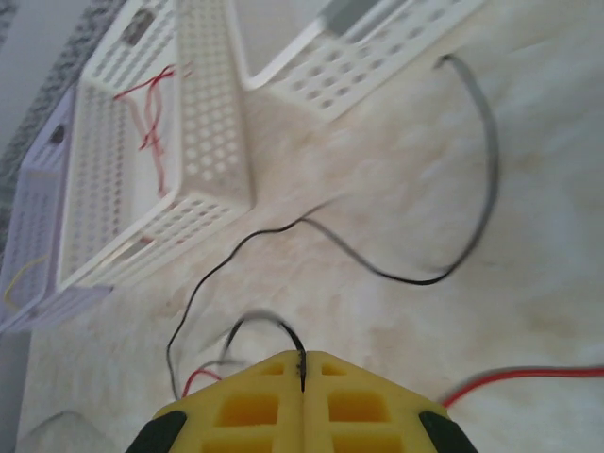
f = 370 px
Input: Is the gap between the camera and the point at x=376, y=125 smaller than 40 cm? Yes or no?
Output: yes
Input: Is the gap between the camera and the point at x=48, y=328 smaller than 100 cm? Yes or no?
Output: yes
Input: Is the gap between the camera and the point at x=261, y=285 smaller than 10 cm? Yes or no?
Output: no
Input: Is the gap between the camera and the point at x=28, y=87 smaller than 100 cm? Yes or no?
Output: yes
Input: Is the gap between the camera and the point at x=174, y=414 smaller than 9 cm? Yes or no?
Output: yes
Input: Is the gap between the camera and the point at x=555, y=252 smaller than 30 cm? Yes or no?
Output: yes
